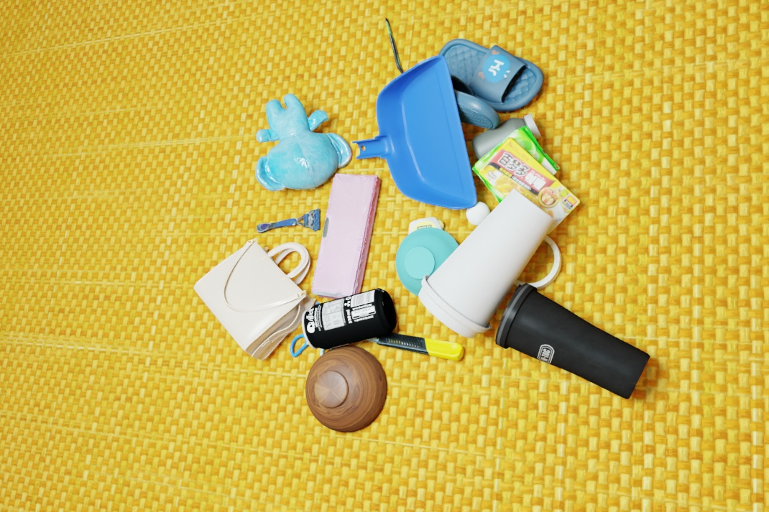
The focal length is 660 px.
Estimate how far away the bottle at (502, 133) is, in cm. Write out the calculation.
Edge pixels: (472, 146), (536, 123)
Actual size parallel to the image plane ≈ 11.3 cm
Apparent size = √((536 - 472)² + (146 - 123)²) = 68 px
Distance from the camera = focal length · actual size / apparent size = 660 · 11.3 / 68 = 109.7 cm
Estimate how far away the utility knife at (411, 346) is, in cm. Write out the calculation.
Edge pixels: (368, 340), (463, 356)
Actual size parallel to the image plane ≈ 16.3 cm
Apparent size = √((463 - 368)² + (356 - 340)²) = 96 px
Distance from the camera = focal length · actual size / apparent size = 660 · 16.3 / 96 = 112.1 cm
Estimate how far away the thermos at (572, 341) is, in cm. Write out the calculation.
Edge pixels: (504, 311), (639, 379)
Actual size parallel to the image plane ≈ 22.6 cm
Apparent size = √((639 - 504)² + (379 - 311)²) = 151 px
Distance from the camera = focal length · actual size / apparent size = 660 · 22.6 / 151 = 98.8 cm
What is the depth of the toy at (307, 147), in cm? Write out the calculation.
Edge pixels: (292, 93), (292, 189)
Actual size parallel to the image plane ≈ 17.9 cm
Apparent size = 189 - 93 = 96 px
Distance from the camera = focal length · actual size / apparent size = 660 · 17.9 / 96 = 123.1 cm
